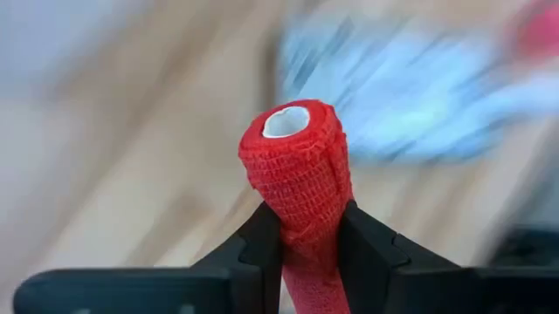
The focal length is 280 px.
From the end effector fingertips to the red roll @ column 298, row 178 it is 0.036 metres.
